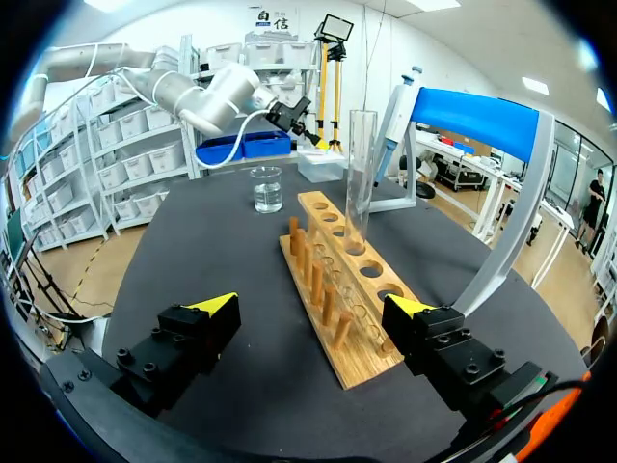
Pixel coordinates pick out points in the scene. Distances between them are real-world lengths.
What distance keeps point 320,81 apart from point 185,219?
161.6cm

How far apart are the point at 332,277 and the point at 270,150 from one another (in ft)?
5.339

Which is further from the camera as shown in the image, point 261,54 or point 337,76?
point 337,76

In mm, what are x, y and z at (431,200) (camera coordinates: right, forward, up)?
(1522, 2279, 320)

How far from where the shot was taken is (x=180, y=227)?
37.0 cm

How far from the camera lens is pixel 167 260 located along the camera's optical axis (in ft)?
0.926

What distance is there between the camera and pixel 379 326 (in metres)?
0.192

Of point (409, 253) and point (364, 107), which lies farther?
point (364, 107)

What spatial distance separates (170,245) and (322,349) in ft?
1.064

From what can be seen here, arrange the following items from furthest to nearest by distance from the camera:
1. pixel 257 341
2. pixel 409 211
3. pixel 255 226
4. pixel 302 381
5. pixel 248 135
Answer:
pixel 248 135 → pixel 409 211 → pixel 255 226 → pixel 257 341 → pixel 302 381

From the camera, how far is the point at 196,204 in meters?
0.457

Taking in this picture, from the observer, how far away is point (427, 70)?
2.130m

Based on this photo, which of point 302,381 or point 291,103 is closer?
point 302,381

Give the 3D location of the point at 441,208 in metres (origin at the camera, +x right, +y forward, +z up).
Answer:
(1.542, 2.091, 0.195)

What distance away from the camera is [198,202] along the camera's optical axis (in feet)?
1.536

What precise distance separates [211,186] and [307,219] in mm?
347

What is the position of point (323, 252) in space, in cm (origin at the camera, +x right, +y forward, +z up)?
(1.6, 29.6, -4.0)

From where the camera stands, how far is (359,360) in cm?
16.0

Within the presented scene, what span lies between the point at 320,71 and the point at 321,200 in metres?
1.709

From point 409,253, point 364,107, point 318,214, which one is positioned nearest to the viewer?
point 318,214

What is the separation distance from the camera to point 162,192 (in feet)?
5.166

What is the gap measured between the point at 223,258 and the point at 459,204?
2.302 metres

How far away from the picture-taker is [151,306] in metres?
0.203
